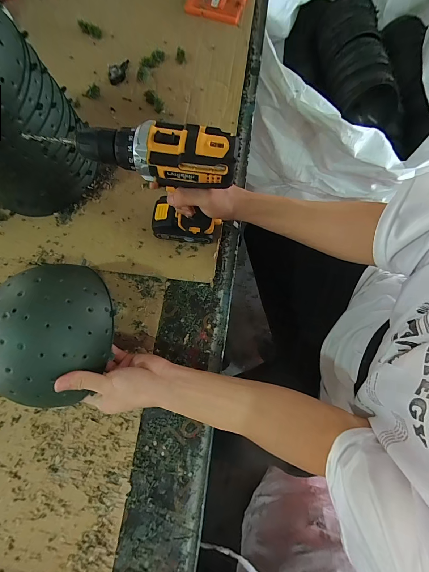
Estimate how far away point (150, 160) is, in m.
0.360
